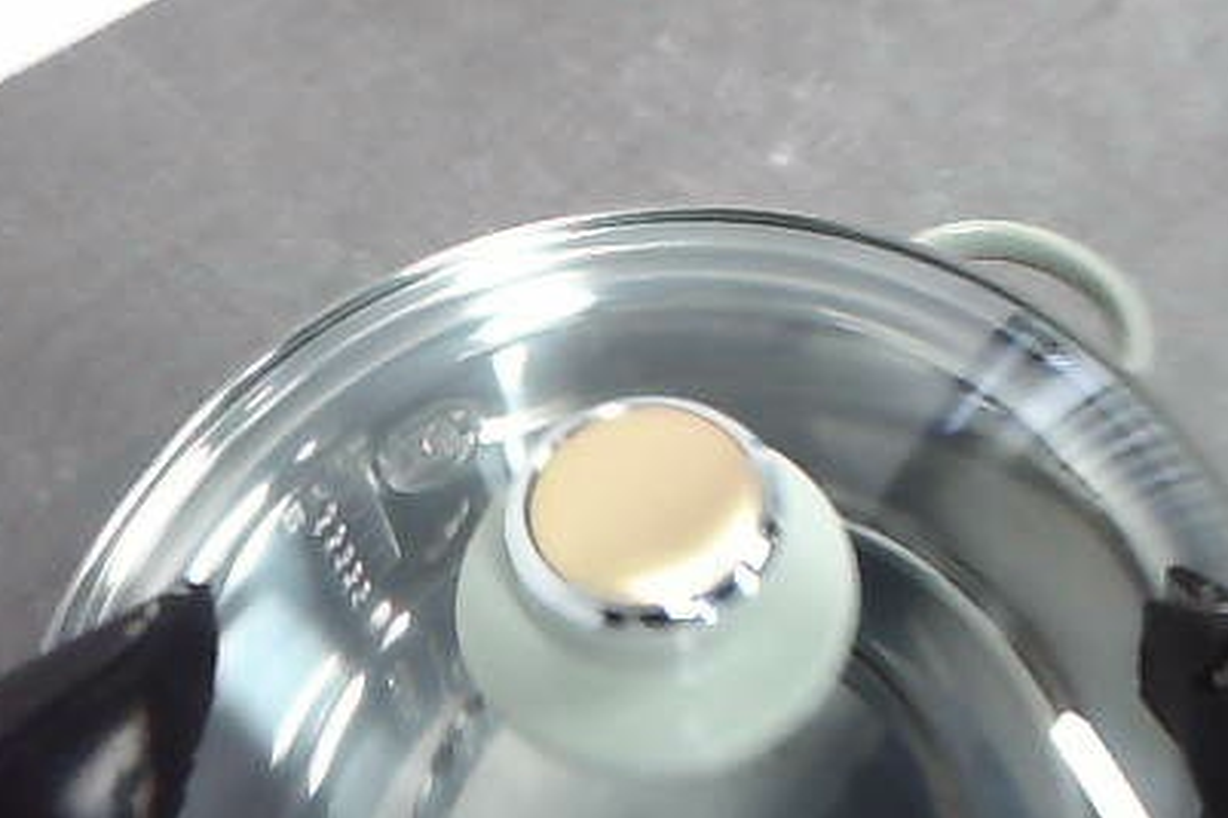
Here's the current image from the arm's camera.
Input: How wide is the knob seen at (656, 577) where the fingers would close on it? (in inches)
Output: Approximately 2.5 inches
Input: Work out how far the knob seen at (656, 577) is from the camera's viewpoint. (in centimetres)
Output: Approximately 22.3 centimetres
